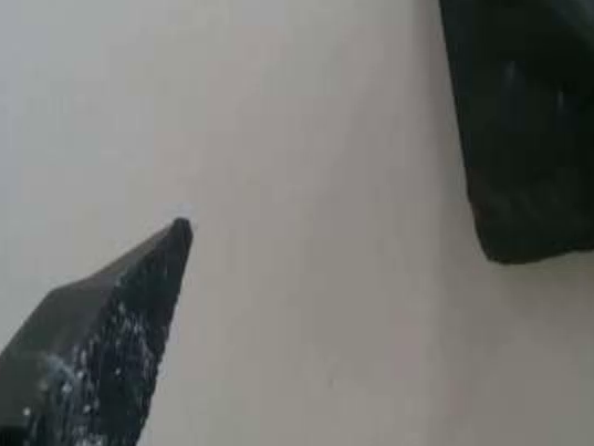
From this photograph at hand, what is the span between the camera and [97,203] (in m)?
0.425

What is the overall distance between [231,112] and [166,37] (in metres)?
0.061

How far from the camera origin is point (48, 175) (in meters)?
0.424

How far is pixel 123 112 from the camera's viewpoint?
1.361 ft

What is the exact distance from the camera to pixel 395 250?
1.487 ft

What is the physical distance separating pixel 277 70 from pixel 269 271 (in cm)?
12.4

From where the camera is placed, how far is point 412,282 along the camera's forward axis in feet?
1.513

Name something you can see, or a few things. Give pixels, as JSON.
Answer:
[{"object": "pack", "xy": [543, 144]}]

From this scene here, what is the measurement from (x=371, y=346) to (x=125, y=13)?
0.277 meters

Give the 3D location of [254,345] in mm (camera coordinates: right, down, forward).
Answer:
(-33, 77, 471)

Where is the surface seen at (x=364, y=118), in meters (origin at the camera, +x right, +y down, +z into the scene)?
(0.055, -0.062, 0.426)

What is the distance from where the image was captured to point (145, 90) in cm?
41.2

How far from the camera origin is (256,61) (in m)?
0.406

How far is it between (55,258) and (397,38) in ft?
0.947

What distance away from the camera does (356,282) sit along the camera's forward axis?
1.497ft
